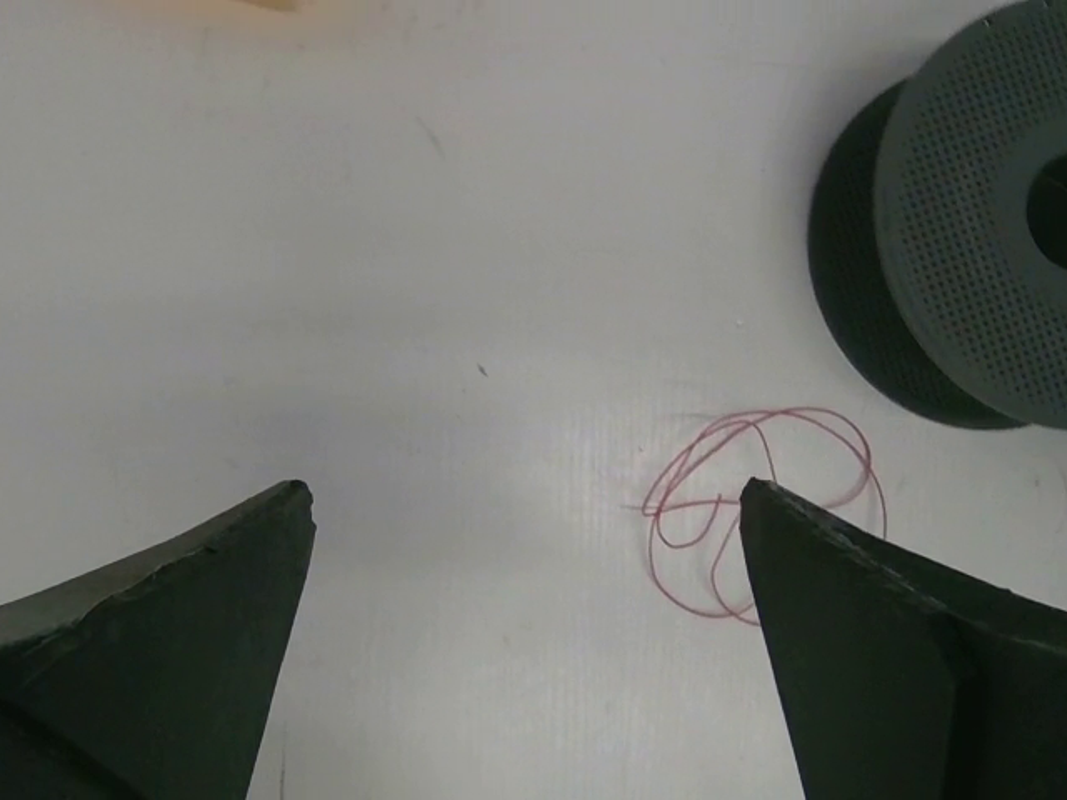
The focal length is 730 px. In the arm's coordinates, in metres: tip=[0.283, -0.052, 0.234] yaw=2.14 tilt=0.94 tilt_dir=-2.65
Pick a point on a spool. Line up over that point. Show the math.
Spool: pixel (1021, 217)
Where the gripper would land: (495, 470)
Error right in the image: about 0.231 m
Error up in the image: about 0.114 m
Image right, in the arm's axes = (cos(yaw), sin(yaw)) = (cos(2.14), sin(2.14)) = (-0.539, 0.842)
Image up, in the arm's axes = (-sin(yaw), cos(yaw)) = (-0.842, -0.539)
Move = error right * image right + error up * image up = 0.231 * (-0.539, 0.842) + 0.114 * (-0.842, -0.539) = (-0.220, 0.133) m
Target = tip + move = (0.283, -0.052) + (-0.220, 0.133) = (0.063, 0.081) m
Distance to move = sqrt((-0.220)^2 + 0.133^2) = 0.257 m
Lined up already (within 0.02 m)? 0.257 >= 0.02, so no
